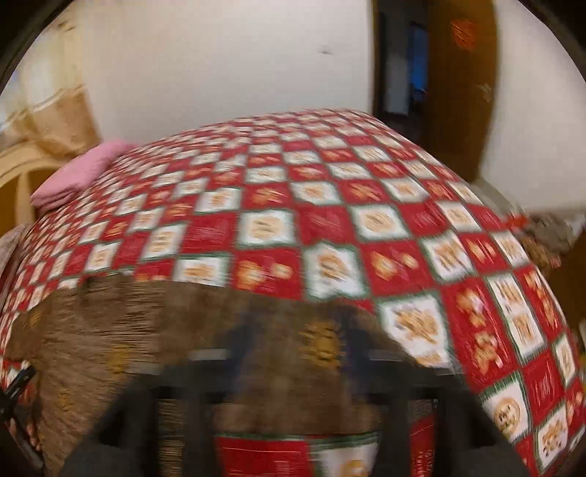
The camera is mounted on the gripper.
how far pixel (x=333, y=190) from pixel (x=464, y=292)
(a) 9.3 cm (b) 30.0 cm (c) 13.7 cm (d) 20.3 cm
b
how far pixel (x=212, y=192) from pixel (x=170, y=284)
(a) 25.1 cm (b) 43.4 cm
a
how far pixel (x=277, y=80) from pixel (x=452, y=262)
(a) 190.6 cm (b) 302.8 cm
a
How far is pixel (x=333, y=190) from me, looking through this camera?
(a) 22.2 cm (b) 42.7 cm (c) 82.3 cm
b
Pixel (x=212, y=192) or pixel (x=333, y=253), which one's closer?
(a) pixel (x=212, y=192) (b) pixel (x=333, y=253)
b
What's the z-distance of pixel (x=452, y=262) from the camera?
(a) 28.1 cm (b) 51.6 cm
a
